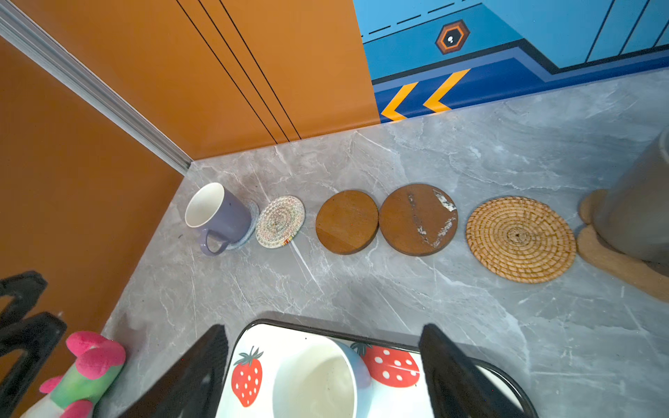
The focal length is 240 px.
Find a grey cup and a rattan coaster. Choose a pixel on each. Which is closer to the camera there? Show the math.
Grey cup: at (217, 214), depth ≈ 40.2 cm
Rattan coaster: at (521, 241), depth ≈ 28.7 cm
Depths: 28.7 < 40.2
Closer to the camera: rattan coaster
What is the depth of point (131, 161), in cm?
61.8
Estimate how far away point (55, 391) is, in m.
0.367
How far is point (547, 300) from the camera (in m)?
0.255
